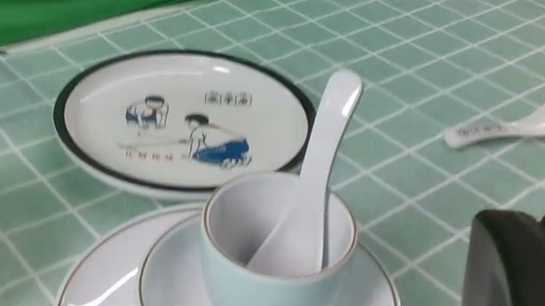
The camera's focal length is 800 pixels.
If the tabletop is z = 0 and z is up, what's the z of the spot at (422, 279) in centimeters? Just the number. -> 0.0
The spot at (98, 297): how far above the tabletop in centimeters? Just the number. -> 1.5
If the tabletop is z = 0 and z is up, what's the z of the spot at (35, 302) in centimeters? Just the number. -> 0.0
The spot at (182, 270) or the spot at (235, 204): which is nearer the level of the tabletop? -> spot at (182, 270)
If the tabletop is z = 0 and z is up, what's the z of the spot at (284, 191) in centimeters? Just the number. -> 8.8
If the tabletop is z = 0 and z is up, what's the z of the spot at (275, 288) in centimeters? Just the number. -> 8.6
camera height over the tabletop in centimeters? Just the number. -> 33.9
